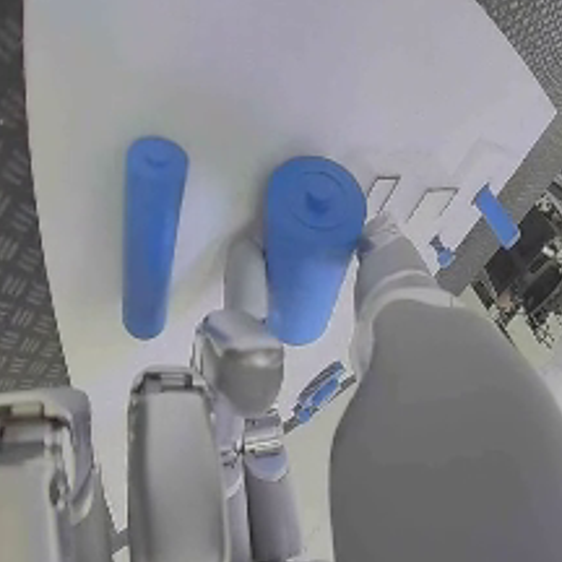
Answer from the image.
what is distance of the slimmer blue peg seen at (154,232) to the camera Depth: 0.079 m.
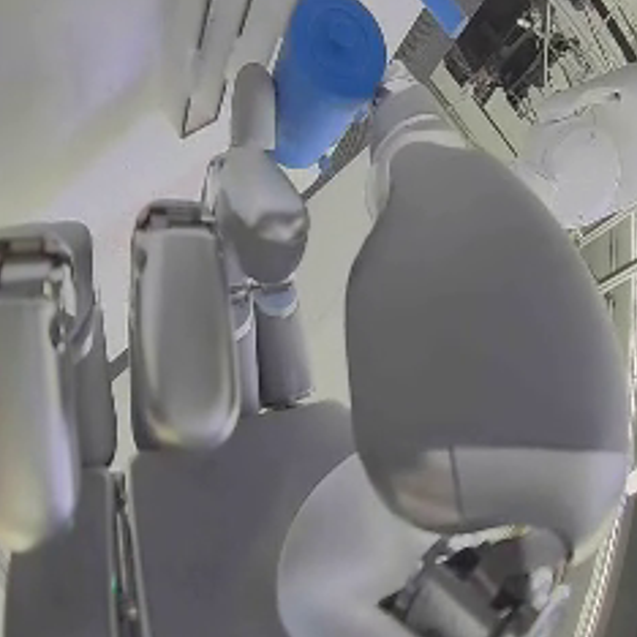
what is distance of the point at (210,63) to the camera Depth: 0.105 m.
